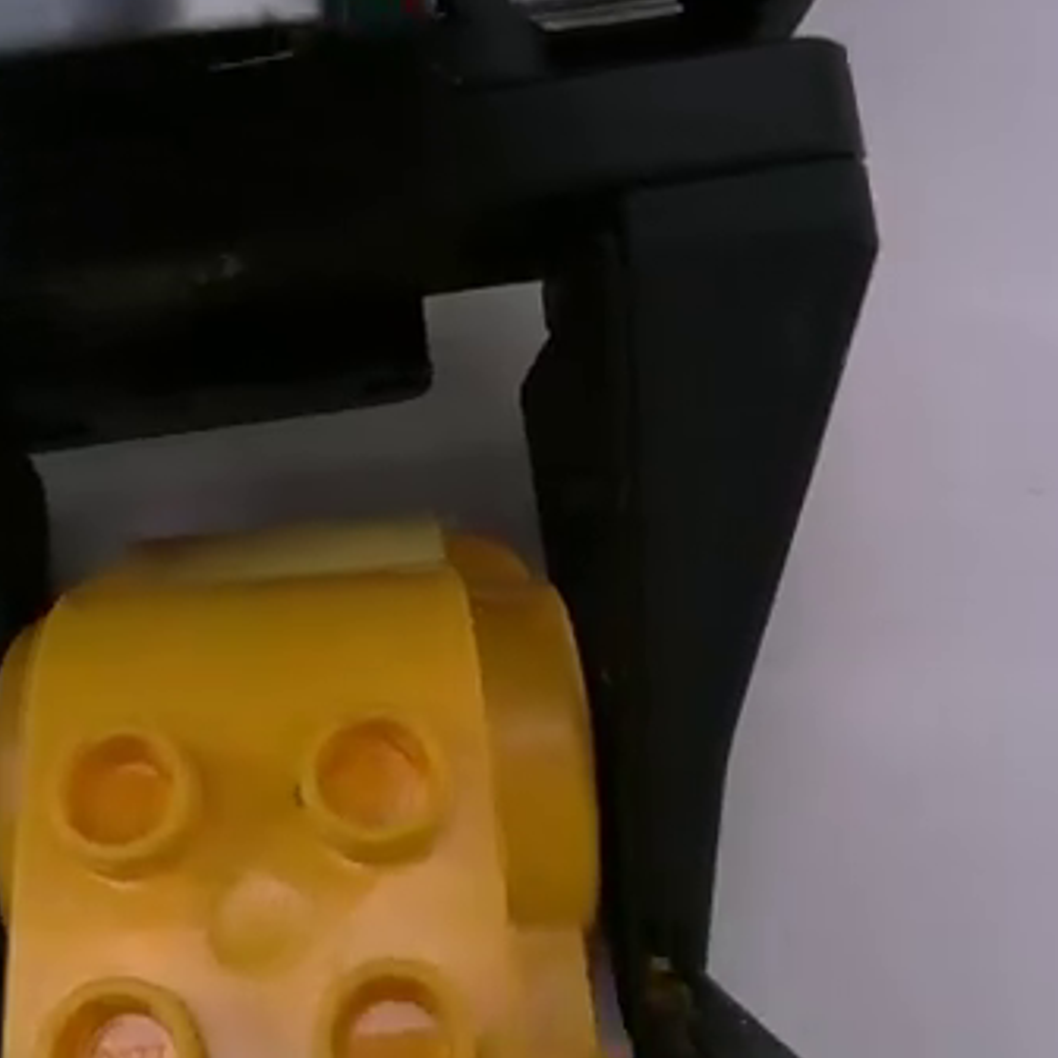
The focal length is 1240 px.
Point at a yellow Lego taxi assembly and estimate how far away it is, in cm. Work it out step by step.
Pixel: (256, 1006)
Endpoints: (6, 929), (594, 921)
Span in pixels = sqrt((594 - 6)**2 + (929 - 921)**2) = 588 px
Real span ~ 4.1 cm
Depth = focal length * real span / span in pixels = 1240 * 4.1 / 588 = 8.6 cm
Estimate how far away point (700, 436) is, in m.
0.09
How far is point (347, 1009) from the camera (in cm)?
7.8
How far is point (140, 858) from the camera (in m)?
0.08
